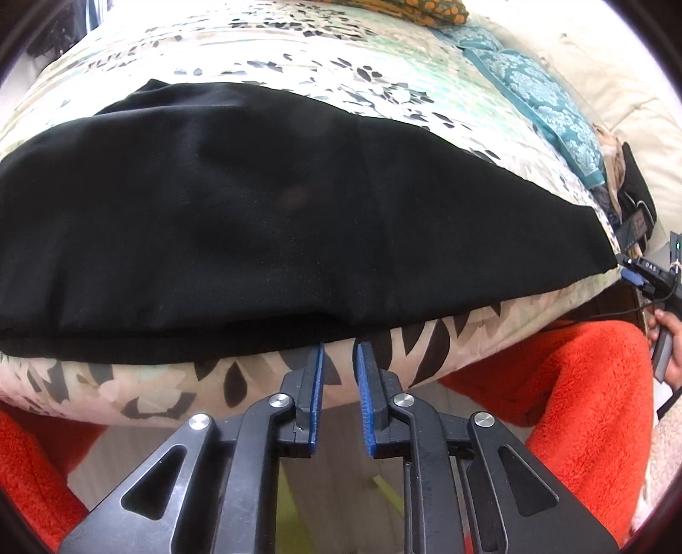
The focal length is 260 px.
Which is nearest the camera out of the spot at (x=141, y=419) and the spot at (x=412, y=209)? The spot at (x=141, y=419).
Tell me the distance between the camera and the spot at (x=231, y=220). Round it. About 0.15 m.
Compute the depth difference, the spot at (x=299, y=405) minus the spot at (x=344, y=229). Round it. About -0.10 m.
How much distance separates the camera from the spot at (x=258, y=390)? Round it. About 0.14 m.
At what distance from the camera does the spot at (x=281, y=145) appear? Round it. About 0.18 m.
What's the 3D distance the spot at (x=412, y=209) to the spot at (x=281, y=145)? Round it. About 0.12 m.
